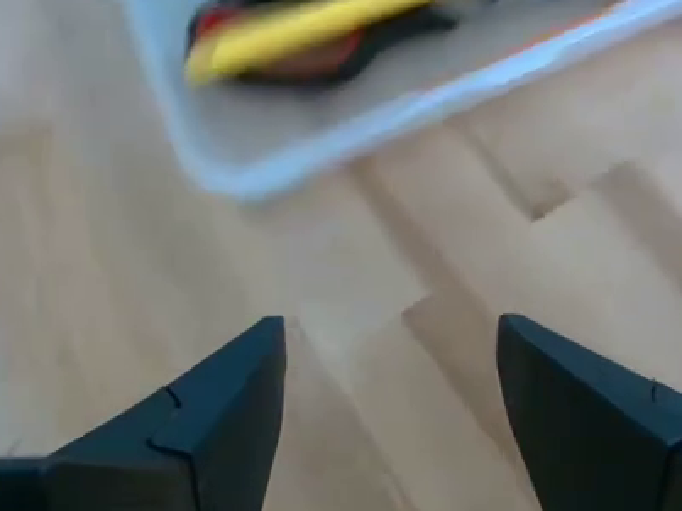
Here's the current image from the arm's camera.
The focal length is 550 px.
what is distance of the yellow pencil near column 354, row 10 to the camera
around 0.193 m
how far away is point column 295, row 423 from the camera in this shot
around 0.183 m
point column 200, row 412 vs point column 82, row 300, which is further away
point column 82, row 300
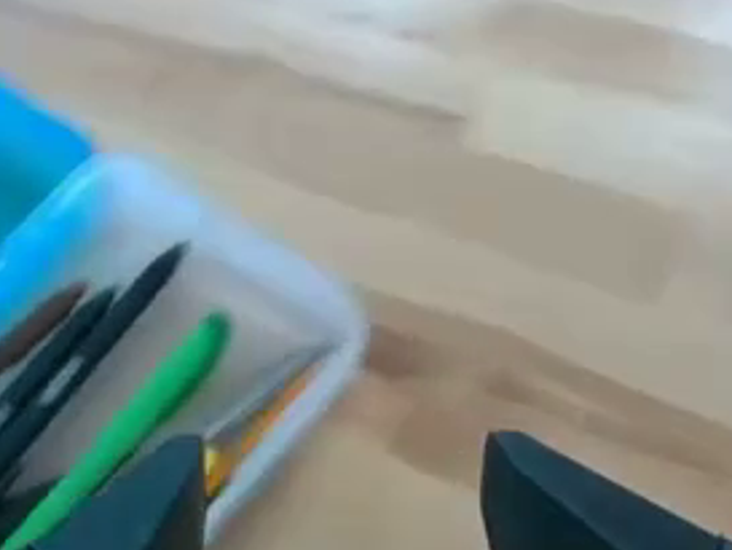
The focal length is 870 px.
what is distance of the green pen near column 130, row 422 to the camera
around 0.289 m
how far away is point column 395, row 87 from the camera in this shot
around 0.386 m
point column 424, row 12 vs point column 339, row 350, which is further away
point column 424, row 12
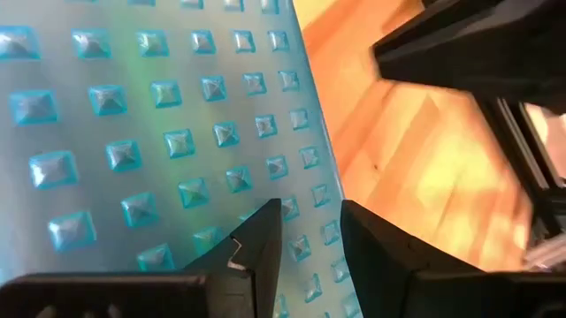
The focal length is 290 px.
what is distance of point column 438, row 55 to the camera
around 0.128 m
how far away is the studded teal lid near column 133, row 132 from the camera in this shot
around 0.085 m
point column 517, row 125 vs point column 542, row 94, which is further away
point column 517, row 125
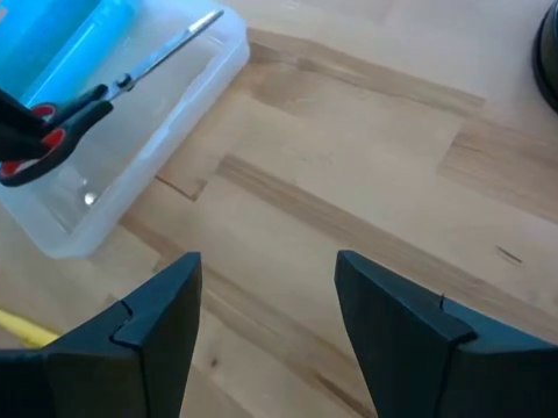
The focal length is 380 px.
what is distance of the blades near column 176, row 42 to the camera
around 0.296 m
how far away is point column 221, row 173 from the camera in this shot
around 0.267 m
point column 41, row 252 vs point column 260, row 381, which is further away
point column 41, row 252
